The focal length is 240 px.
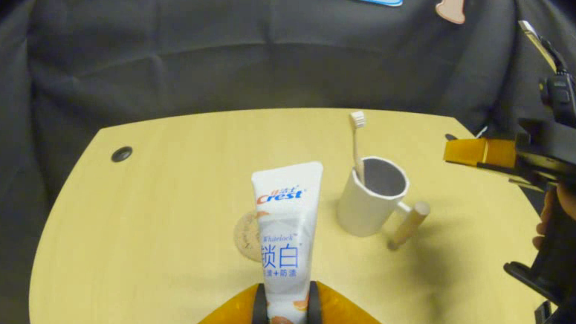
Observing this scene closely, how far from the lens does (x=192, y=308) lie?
24.1 cm

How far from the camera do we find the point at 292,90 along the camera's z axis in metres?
0.64

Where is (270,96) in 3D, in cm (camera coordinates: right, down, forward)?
(-4.9, -20.9, 63.9)

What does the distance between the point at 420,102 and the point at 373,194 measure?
56.2cm

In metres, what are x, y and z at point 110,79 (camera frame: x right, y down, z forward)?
(-0.525, -0.301, 0.527)

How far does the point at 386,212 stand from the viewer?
1.025 ft

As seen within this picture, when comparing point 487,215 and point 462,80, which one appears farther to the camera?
point 462,80

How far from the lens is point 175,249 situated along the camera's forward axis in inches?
12.27

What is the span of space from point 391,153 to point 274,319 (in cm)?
49.8

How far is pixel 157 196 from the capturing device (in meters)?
0.39

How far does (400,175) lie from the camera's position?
0.33m

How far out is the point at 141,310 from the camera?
0.22 meters

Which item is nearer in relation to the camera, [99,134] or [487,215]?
[487,215]

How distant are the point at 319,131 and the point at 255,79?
23.4 cm

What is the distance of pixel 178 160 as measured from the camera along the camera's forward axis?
0.47m

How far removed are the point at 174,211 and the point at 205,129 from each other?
267 mm

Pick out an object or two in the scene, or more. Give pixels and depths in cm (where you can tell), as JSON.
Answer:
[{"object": "toothpaste", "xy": [287, 243], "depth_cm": 11.3}, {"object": "round coaster", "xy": [247, 234], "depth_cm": 34.6}, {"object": "white cup", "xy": [370, 200], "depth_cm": 29.9}, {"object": "tabletop", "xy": [146, 250], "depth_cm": 30.2}, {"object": "toothbrush", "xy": [357, 120]}]

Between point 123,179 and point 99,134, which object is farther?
point 99,134
